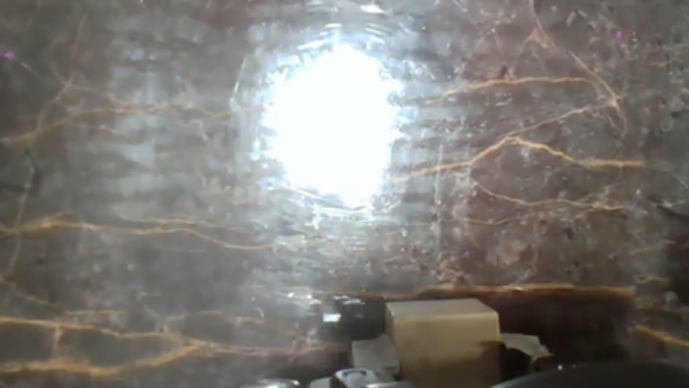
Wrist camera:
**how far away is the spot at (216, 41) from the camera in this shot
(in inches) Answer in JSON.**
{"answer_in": 9.1}

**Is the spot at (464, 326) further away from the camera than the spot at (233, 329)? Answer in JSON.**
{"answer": false}

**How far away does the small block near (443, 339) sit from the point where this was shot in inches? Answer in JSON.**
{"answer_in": 6.9}

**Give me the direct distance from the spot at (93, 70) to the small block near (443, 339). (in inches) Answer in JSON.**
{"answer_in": 5.6}

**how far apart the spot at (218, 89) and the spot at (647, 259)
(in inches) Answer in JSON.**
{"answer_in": 5.9}

